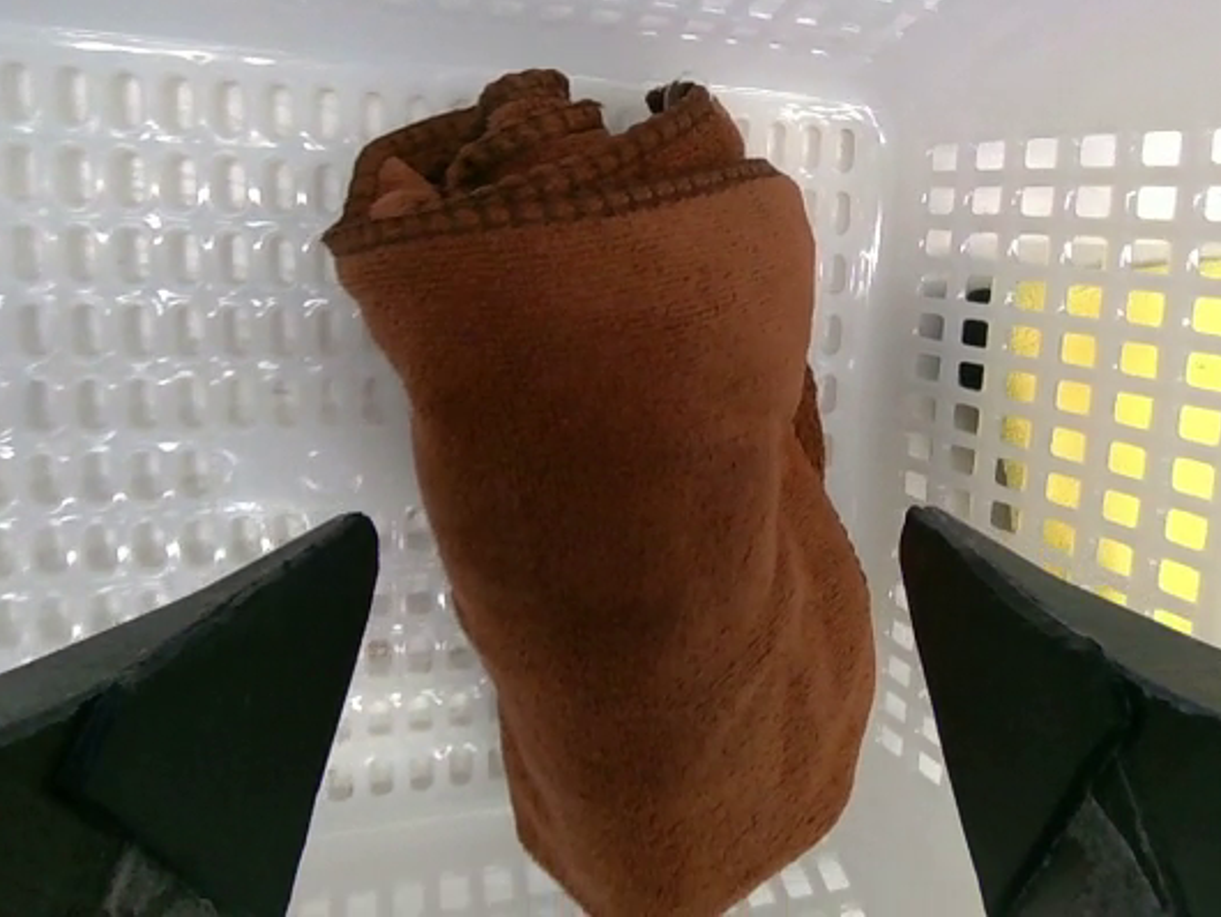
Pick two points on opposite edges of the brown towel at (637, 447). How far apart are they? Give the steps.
Actual size ≈ 16.4 cm
Opposite edges: (517, 75), (775, 871)
Apparent size = √((775 - 517)² + (871 - 75)²) = 837 px
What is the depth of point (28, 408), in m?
0.186
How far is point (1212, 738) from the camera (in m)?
0.063
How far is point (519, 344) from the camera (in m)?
0.139
